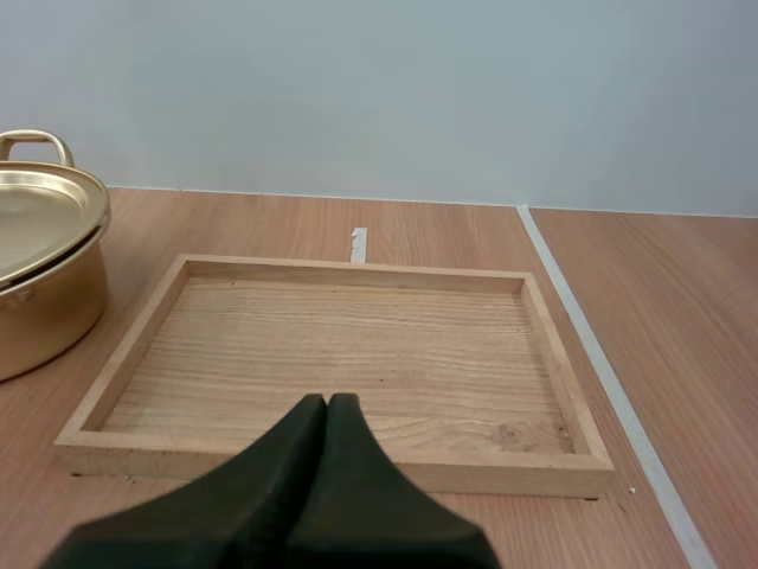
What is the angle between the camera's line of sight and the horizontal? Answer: 37 degrees.
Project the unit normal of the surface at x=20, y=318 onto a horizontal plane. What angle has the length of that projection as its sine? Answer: 77 degrees.
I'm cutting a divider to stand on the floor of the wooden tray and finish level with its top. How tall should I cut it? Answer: 16 mm.
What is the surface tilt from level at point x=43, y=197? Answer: 5 degrees.
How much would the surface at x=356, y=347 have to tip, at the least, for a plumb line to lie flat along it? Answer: 89 degrees.
